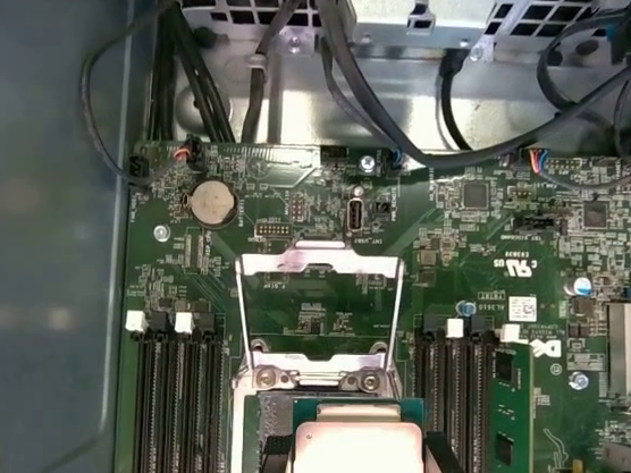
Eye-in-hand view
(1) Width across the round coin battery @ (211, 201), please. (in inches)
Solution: 0.8 inches.
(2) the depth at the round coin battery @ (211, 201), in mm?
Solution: 204 millimeters.
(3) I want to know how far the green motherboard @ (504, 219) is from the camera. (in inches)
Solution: 8.4 inches.
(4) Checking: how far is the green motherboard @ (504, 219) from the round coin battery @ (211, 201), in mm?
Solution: 136 millimeters.
